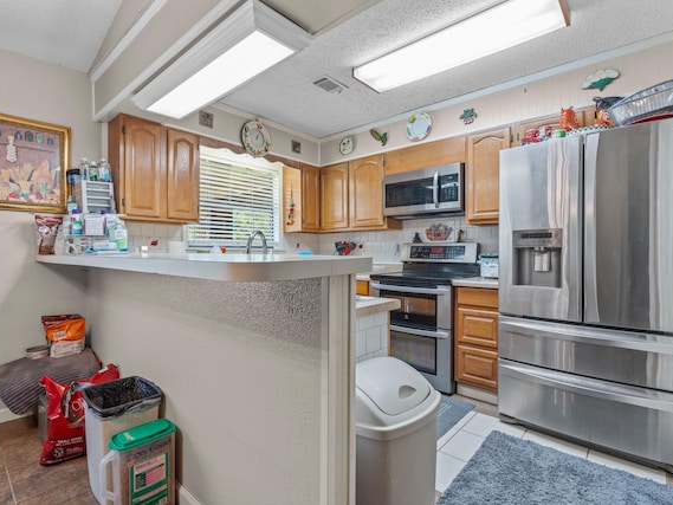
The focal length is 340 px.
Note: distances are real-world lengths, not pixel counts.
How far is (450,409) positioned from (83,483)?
91.0 inches

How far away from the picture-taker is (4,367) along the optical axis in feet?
7.16

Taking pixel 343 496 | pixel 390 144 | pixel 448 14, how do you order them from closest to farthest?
pixel 343 496, pixel 448 14, pixel 390 144

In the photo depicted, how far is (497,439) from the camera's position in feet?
7.09

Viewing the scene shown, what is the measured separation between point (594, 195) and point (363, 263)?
1.88m

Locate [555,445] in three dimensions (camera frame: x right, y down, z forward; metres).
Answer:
(1.36, 1.20, 2.12)

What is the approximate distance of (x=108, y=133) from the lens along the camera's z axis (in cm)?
272

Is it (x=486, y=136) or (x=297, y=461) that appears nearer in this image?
(x=297, y=461)

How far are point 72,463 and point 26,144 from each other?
2.11 metres

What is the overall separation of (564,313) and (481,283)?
0.62 metres

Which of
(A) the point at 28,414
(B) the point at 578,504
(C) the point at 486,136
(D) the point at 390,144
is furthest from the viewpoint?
(D) the point at 390,144

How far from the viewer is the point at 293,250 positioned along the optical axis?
421 centimetres

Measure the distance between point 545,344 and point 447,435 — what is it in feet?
2.86

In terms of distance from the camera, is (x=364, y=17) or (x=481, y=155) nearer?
(x=364, y=17)

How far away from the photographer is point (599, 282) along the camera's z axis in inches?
80.3

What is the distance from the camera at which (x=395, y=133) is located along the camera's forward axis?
11.9ft

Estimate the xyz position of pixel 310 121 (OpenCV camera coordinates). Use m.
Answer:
(-0.29, -1.43, 3.69)

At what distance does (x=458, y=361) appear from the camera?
9.28ft

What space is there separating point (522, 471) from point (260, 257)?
1.90 metres

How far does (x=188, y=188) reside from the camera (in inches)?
118

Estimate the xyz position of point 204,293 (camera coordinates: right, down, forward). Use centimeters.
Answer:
(-55, 17, 140)

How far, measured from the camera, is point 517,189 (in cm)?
235

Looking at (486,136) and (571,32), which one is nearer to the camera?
(571,32)
